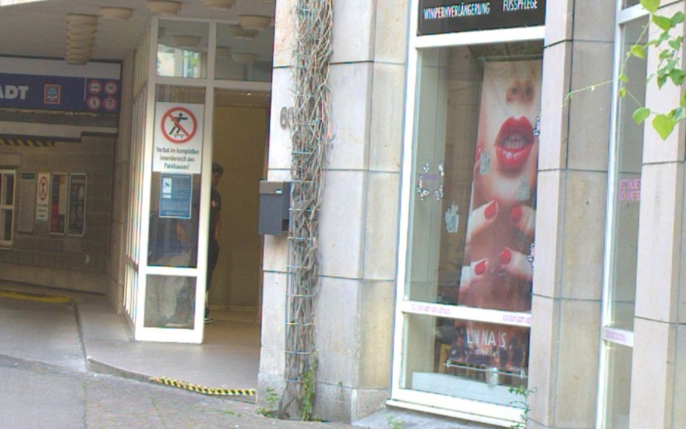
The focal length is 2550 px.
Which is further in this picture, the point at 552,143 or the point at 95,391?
the point at 95,391

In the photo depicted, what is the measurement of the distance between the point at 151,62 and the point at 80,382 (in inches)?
364

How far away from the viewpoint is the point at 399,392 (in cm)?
1767

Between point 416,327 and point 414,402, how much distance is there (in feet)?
1.69

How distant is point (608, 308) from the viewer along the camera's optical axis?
48.8 ft

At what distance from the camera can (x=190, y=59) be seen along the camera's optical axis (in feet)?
80.0

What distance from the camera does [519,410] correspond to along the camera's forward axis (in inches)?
646

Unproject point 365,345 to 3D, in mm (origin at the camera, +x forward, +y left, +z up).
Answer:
(17784, -156, -902)

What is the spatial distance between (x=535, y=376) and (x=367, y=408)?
1548 millimetres

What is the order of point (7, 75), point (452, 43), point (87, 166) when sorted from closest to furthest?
point (452, 43), point (7, 75), point (87, 166)

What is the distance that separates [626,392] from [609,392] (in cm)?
16

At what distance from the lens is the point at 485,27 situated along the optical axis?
1696 cm

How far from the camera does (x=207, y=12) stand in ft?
77.2

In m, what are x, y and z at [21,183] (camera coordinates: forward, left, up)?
(38.94, 4.92, 0.47)

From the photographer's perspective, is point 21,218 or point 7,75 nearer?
point 7,75

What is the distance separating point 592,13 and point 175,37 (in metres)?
9.92

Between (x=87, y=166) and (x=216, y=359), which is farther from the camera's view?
(x=87, y=166)

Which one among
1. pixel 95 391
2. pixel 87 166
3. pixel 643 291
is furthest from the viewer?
pixel 87 166

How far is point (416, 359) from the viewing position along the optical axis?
17658 mm

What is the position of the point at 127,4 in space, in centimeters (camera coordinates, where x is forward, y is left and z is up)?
(2305, 195, 189)

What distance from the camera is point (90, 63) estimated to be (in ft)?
104

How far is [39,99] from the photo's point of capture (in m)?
31.9

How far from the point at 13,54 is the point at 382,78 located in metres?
14.8
